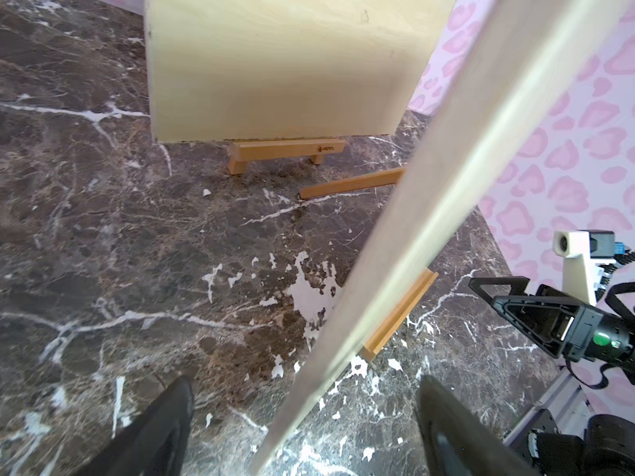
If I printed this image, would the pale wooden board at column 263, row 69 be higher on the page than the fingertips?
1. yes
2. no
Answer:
1.
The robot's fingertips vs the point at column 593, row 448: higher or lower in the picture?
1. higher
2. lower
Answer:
1.
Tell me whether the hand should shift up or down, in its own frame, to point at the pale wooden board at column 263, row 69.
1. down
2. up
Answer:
2.
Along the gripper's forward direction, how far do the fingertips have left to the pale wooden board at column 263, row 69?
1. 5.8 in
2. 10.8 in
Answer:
2.
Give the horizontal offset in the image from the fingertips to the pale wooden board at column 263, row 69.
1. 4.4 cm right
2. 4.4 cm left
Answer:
2.
